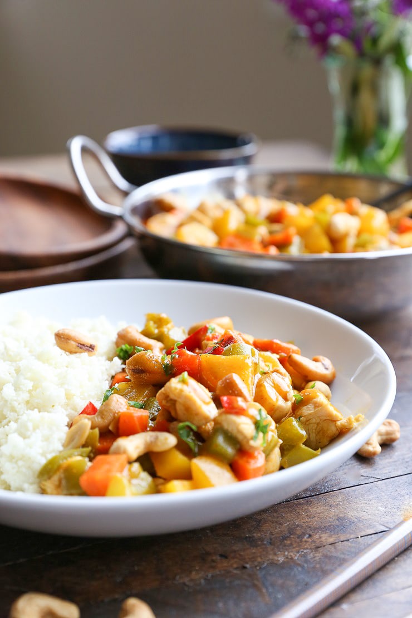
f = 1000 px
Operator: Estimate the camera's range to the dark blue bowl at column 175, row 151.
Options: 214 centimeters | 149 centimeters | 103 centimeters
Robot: 103 centimeters
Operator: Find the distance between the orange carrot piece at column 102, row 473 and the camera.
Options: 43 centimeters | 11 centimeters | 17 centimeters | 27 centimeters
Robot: 43 centimeters
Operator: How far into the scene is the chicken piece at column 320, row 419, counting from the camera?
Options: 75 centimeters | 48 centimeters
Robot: 48 centimeters
